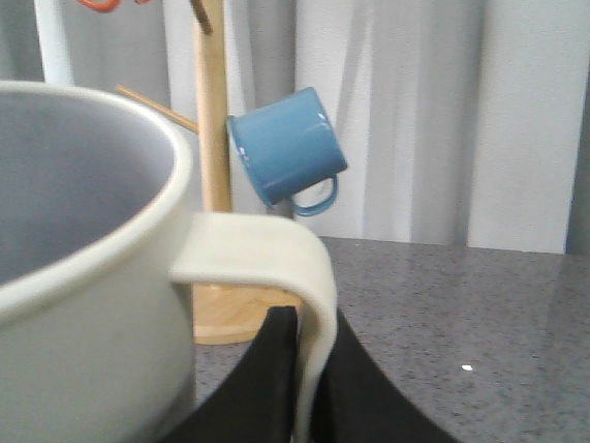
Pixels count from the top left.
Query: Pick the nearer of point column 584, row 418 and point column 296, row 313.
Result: Point column 296, row 313 sits closer.
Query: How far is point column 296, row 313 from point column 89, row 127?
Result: That's roughly 56 millimeters.
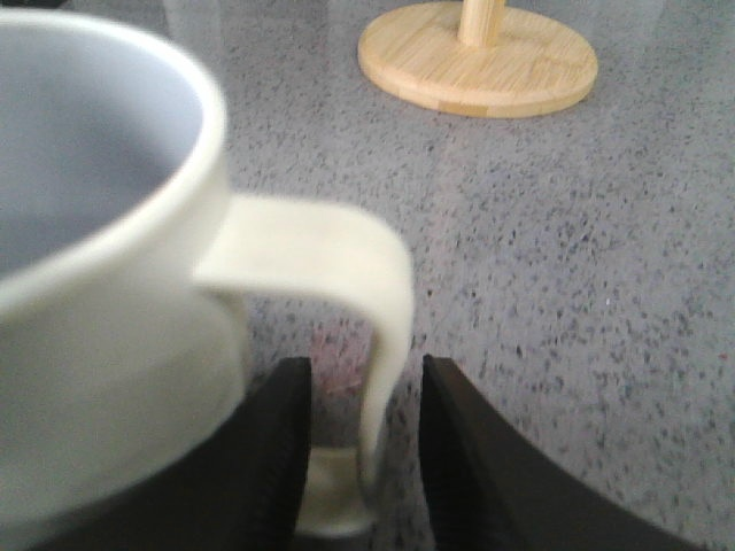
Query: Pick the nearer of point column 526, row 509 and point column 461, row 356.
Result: Point column 526, row 509 sits closer.
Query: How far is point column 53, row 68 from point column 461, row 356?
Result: That's roughly 125 millimeters.
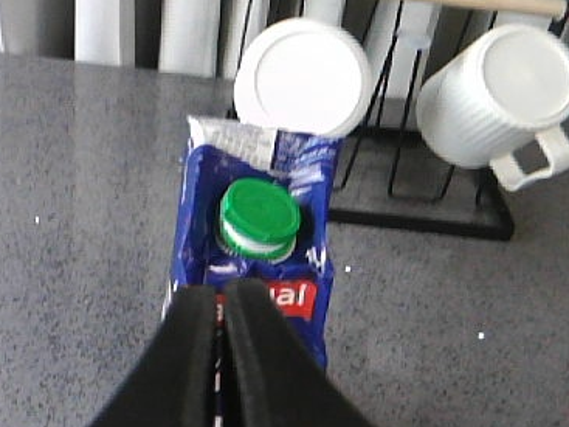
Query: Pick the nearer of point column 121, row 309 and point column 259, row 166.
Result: Point column 259, row 166 sits closer.
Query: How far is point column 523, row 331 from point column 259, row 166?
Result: That's roughly 298 millimeters.
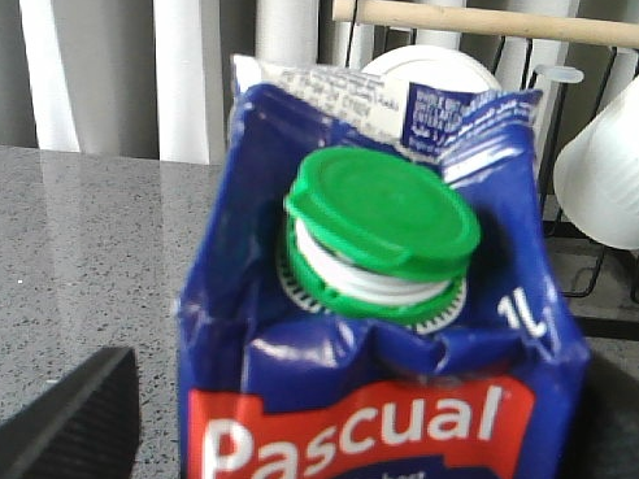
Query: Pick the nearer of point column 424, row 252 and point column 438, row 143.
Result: Point column 424, row 252 sits closer.
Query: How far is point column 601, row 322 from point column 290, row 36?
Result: That's roughly 311 millimeters.
